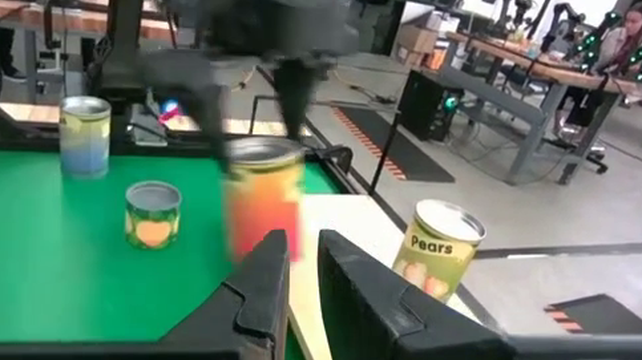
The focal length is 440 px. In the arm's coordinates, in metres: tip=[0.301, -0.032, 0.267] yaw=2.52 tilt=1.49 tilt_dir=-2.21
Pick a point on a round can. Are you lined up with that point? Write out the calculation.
Round can: pixel (447, 233)
Spot straight below the gripper: below the image
Offset right in the image ≈ 0.173 m
Offset up in the image ≈ 0.243 m
Image right, in the arm's axes = (cos(yaw), sin(yaw)) = (cos(2.52), sin(2.52)) = (-0.813, 0.582)
Image up, in the arm's axes = (-sin(yaw), cos(yaw)) = (-0.582, -0.813)
Move = offset right × image right + offset up × image up = 0.173 × (-0.813, 0.582) + 0.243 × (-0.582, -0.813) = (-0.282, -0.097) m
Target = tip + move = (0.301, -0.032) + (-0.282, -0.097) = (0.019, -0.129) m
Length of the move = √((-0.282)² + (-0.097)²) = 0.298 m
Lined up (within 0.02 m)? 0.298 ≥ 0.02, so no
